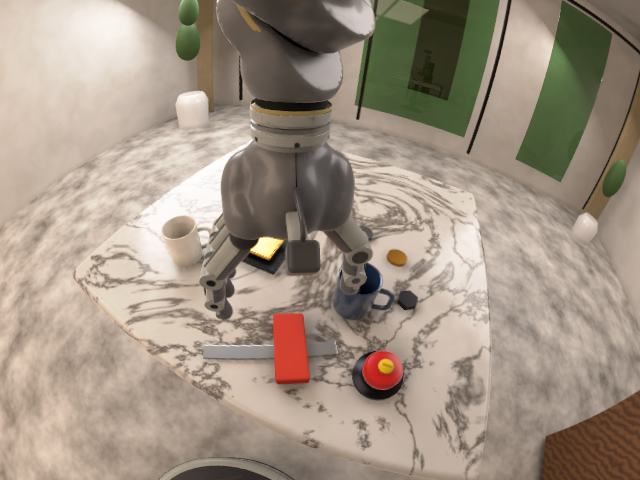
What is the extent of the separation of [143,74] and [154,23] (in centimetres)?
83.7

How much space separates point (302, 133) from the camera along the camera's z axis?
0.527 feet

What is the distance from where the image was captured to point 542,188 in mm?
3070

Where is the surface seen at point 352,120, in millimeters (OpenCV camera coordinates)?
(505, -1857, 3789)

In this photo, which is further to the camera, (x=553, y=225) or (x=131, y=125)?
(x=131, y=125)

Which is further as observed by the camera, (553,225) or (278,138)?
(553,225)

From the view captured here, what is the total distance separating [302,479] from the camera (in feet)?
2.420

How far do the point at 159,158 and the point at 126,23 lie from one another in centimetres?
221.6

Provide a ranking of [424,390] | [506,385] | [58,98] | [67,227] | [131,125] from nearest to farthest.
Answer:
[424,390], [506,385], [67,227], [58,98], [131,125]

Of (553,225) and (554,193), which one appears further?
(554,193)

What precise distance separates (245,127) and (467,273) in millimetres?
3465

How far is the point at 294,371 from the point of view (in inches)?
16.27

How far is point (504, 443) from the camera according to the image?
0.805m

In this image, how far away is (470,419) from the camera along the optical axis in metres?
0.372

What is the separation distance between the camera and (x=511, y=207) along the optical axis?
253.5 cm

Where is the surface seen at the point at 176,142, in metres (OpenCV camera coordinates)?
(-1.842, -1.252, 2.880)

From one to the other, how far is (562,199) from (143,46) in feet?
22.547

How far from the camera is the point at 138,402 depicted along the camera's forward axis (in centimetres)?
84.5

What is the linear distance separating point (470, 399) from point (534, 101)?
402.9 centimetres

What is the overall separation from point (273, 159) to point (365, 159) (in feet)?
3.421

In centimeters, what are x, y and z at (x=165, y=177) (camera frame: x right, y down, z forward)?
(-151.5, -61.3, 223.1)

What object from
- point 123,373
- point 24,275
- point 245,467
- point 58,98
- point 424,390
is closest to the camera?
point 424,390

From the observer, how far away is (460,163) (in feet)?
10.670
